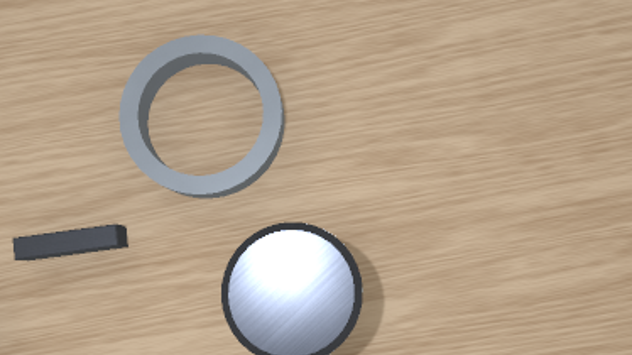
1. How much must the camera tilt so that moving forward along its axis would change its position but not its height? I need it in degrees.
82°
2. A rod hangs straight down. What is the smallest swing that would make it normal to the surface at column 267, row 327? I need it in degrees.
0°
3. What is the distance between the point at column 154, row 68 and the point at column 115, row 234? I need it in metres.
0.103 m
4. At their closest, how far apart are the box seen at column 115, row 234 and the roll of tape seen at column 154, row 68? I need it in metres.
0.034 m
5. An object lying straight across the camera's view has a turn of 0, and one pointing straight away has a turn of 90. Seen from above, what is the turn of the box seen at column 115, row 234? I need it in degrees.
8°
